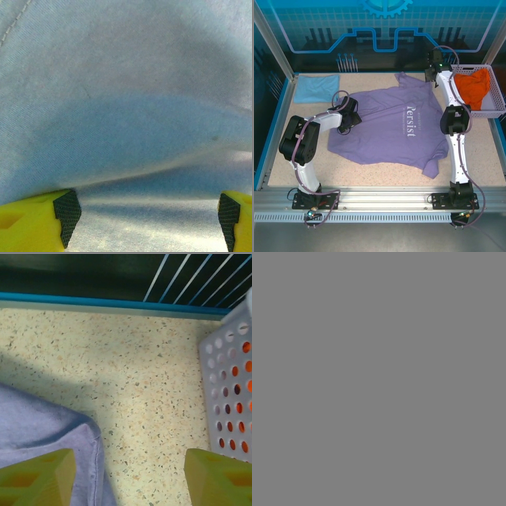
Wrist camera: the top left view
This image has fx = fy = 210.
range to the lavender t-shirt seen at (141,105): 96 mm
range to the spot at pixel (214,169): 103 mm
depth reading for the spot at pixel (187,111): 99 mm
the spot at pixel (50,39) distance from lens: 88 mm
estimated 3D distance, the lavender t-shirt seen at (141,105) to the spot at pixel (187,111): 23 mm
